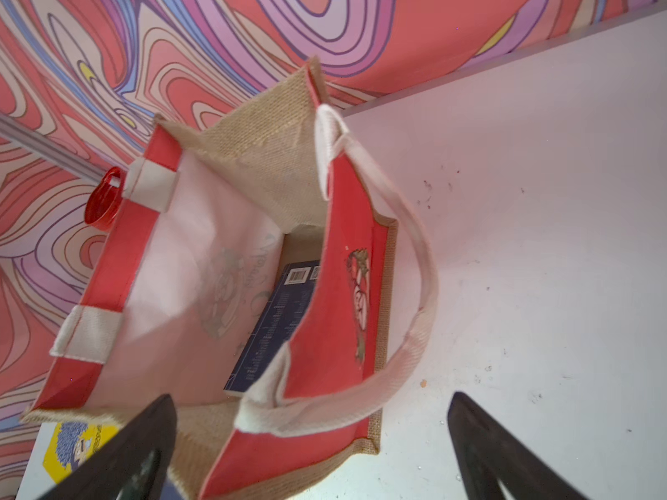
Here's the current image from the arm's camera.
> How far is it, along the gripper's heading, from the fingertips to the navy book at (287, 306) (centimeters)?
Roughly 23.7 centimeters.
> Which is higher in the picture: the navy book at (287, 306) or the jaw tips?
In the picture, the navy book at (287, 306) appears higher than the jaw tips.
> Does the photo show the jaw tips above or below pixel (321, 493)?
In the photo, the jaw tips are above pixel (321, 493).
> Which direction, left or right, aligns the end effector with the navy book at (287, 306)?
Pretty sure it's left.
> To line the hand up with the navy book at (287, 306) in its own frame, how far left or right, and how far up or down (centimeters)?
The gripper should go 3.8 centimeters left and 14.0 centimeters down.
